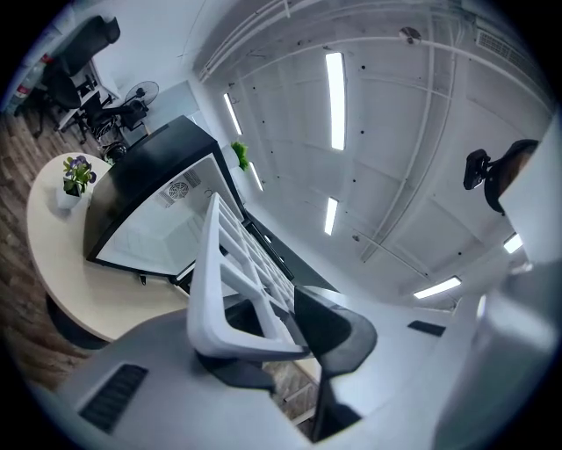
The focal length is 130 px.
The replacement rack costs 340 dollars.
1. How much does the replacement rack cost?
The replacement rack costs 340 dollars.
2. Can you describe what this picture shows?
A tilted fisheye view of an indoor room shows a white grid-like rack near a gripper, with a black-framed box on a pale table and long lights on the ceiling.
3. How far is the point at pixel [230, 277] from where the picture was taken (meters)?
Roughly 0.07 m
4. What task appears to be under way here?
Handling a white grid-like rack
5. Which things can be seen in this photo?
A white grid-like rack, a black-framed box, a rounded table, potted plants, an office chair, a fan and ceiling lights are in view.
